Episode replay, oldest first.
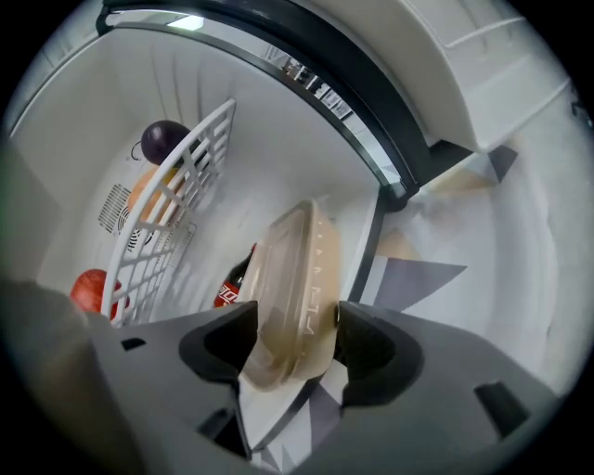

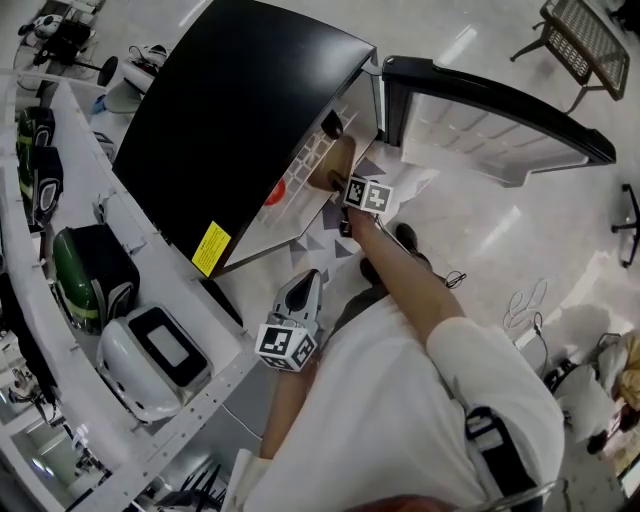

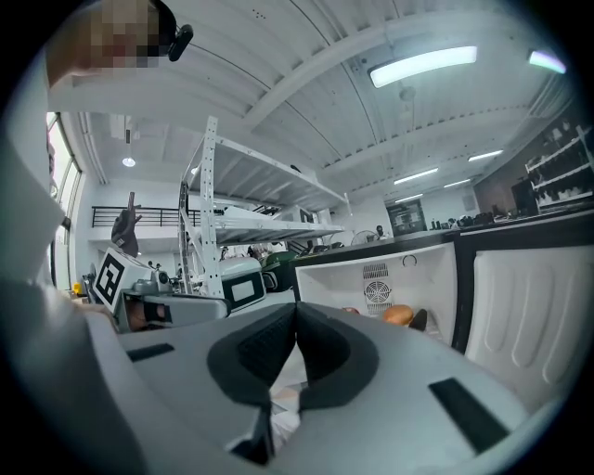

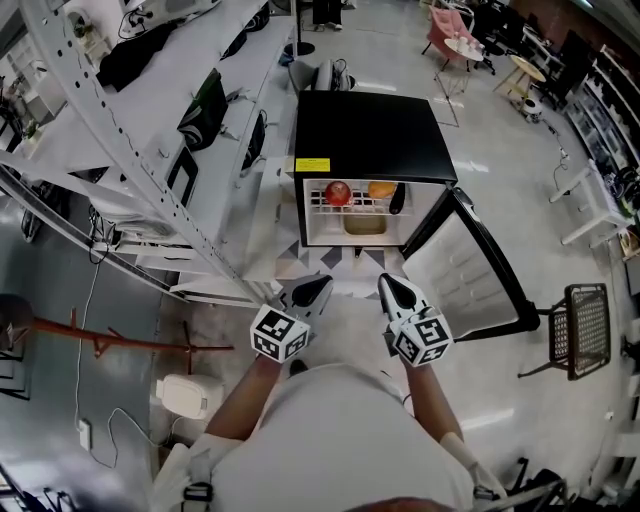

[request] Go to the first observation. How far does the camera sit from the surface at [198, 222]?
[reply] About 227 millimeters from the camera.
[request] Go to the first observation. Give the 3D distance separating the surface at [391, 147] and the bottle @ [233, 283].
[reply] Around 267 millimeters.
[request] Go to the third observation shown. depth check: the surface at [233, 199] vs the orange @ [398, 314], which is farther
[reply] Looks like the surface at [233, 199].
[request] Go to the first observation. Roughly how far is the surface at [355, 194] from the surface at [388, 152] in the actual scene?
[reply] I get 58 millimeters.
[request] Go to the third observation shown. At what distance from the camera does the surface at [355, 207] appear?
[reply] Maybe 4815 millimeters.
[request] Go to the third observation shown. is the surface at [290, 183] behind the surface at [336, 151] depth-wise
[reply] no
